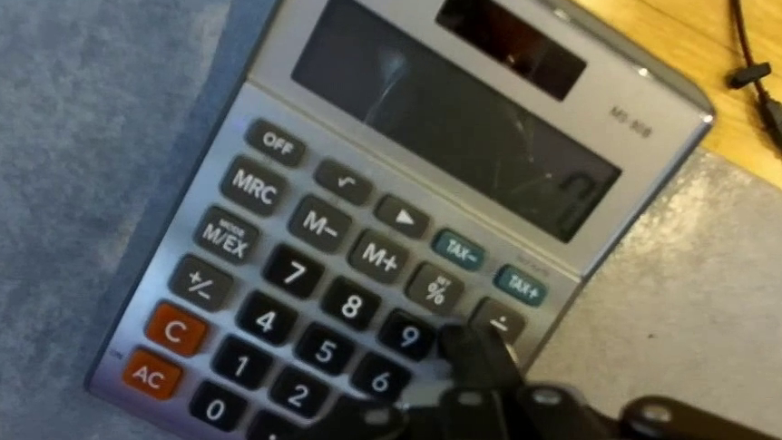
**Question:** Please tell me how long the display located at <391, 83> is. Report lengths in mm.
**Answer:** The longest side of the display located at <391, 83> is approximately 83 millimetres.

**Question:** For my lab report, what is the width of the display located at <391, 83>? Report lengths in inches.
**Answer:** The display located at <391, 83> has a width of 0.9 inches.

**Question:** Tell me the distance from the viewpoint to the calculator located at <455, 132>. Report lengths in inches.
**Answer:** From the viewpoint of this photo, the calculator located at <455, 132> is 6.5 inches away.

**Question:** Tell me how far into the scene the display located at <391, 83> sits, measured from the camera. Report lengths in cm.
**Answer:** Measured from the camera, the display located at <391, 83> is 16.2 centimetres away.

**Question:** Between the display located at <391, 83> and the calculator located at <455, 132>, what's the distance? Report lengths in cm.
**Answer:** The vector from the display located at <391, 83> to the calculator located at <455, 132> has a length of 2.0 centimetres.

